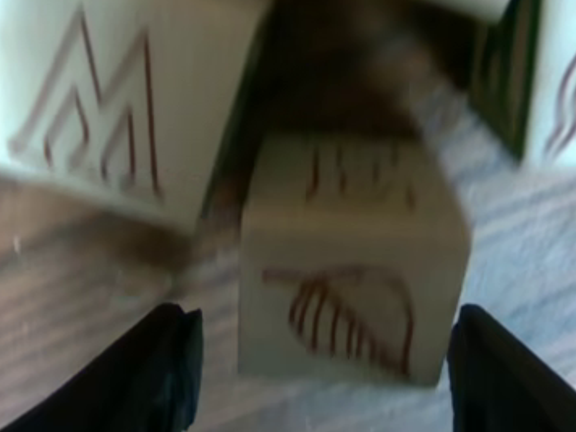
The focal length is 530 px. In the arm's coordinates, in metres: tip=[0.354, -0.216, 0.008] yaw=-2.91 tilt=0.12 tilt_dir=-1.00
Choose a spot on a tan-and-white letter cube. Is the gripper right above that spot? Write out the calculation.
Tan-and-white letter cube: pixel (120, 26)
Going straight down, the gripper lands at: (305, 290)
Gap right in the picture ≈ -0.019 m
Gap up in the picture ≈ 0.057 m
Picture right, in the arm's axes = (cos(yaw), sin(yaw)) = (cos(-2.91), sin(-2.91)) = (-0.973, -0.230)
Picture up, in the arm's axes = (-sin(yaw), cos(yaw)) = (0.230, -0.973)
Move = gap right × picture right + gap up × picture up = -0.019 × (-0.973, -0.230) + 0.057 × (0.230, -0.973) = (0.032, -0.051) m
Goal = tip + move = (0.354, -0.216) + (0.032, -0.051) = (0.386, -0.267) m
Distance to move = √(0.032² + (-0.051)²) = 0.060 m
Lined up (within 0.02 m)? 0.060 ≥ 0.02, so no
